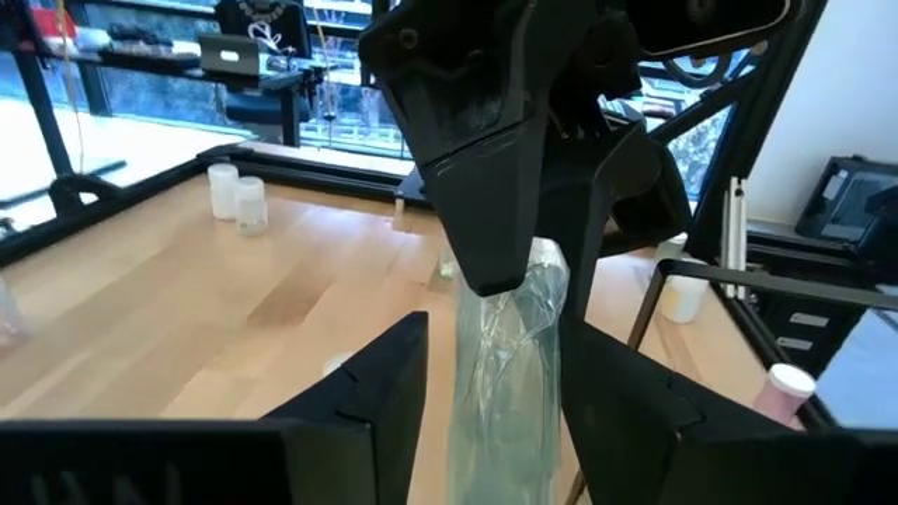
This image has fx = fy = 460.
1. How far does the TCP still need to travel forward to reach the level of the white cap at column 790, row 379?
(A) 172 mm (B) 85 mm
(A)
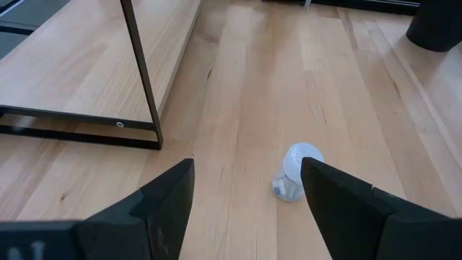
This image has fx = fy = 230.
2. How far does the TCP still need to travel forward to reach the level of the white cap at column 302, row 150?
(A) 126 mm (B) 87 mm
(B)
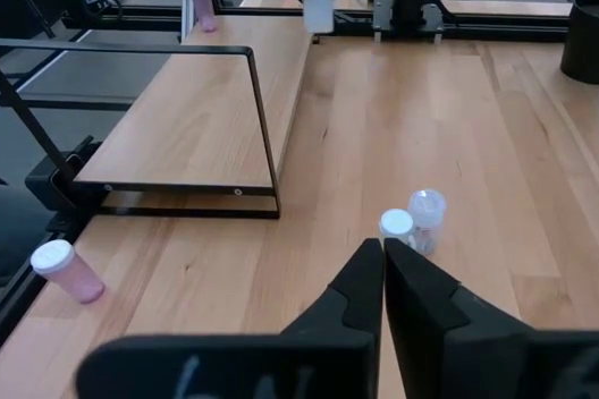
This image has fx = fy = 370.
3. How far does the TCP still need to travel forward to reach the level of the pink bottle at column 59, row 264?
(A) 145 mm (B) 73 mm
(A)
